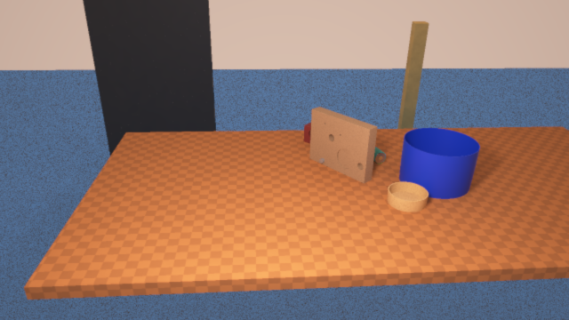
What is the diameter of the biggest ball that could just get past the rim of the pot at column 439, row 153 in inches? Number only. 6.4
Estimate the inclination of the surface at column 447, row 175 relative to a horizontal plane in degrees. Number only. 89
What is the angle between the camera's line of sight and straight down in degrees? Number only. 64
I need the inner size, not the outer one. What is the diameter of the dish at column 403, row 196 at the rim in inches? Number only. 3.2
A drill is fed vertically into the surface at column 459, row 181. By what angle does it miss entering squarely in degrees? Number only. 88
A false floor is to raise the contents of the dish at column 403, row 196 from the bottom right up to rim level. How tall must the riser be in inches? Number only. 0.9
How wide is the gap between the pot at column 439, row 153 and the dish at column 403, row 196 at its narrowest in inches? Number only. 0.3
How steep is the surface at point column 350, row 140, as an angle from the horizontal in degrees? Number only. 90
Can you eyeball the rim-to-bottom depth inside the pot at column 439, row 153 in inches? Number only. 3.9
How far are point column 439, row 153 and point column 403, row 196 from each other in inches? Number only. 7.8
